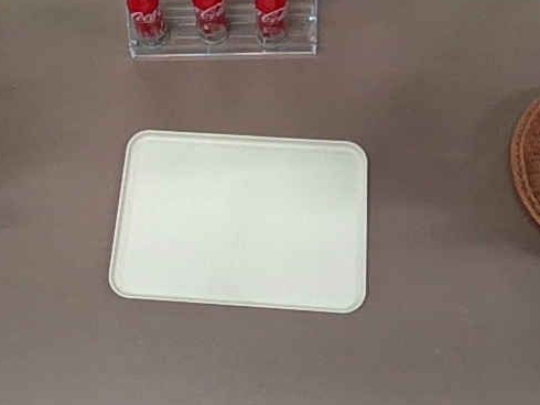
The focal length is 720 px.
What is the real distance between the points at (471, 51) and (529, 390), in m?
0.526
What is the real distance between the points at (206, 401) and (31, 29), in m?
0.677
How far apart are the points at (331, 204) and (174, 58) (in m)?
0.355
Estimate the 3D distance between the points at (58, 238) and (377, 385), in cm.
51.2
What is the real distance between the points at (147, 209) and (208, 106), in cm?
19.7
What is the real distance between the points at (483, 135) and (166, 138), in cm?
49.6
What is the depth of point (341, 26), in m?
1.205
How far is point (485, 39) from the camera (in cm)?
118.5
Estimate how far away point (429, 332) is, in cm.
101.5
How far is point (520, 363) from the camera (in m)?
0.995
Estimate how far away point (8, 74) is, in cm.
120.4
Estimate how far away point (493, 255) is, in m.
1.051
